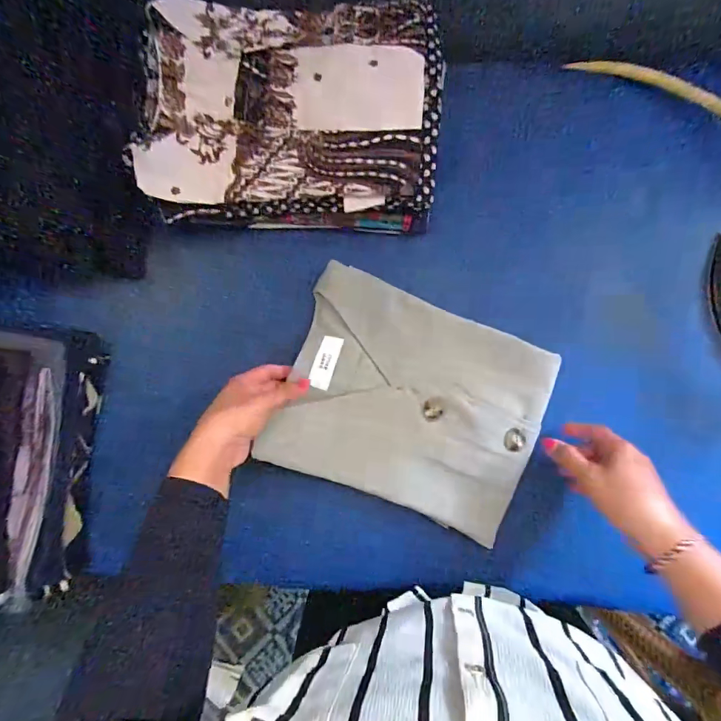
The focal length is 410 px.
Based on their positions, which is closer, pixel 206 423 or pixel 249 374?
pixel 206 423

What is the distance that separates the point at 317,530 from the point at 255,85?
19.14 inches

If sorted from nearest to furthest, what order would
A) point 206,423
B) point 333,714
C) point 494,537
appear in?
point 333,714
point 206,423
point 494,537

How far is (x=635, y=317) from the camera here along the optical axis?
1.678 ft

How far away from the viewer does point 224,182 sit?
1.568 ft

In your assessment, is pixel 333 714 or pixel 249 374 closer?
pixel 333 714

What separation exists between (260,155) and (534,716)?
524 mm

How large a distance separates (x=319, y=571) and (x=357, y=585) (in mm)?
42

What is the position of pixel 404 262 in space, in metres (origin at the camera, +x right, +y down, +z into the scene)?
(0.060, -0.129, 0.546)

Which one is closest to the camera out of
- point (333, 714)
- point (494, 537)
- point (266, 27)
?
point (333, 714)

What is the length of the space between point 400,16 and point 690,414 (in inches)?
22.77

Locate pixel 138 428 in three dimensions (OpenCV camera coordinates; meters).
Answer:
(-0.283, 0.088, 0.551)

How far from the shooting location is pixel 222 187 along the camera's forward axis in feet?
1.571

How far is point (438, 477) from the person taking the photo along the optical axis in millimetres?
459

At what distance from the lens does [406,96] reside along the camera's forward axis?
1.431 feet

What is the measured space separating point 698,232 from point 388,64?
40.7cm

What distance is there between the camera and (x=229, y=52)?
479 mm

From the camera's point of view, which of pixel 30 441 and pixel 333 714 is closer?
pixel 333 714

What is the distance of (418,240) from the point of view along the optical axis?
1.774ft

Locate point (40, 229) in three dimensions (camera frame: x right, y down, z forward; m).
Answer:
(-0.294, -0.120, 0.408)

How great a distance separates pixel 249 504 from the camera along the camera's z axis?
0.415 m

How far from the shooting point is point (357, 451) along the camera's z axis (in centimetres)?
46.1

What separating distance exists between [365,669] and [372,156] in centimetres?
44.8
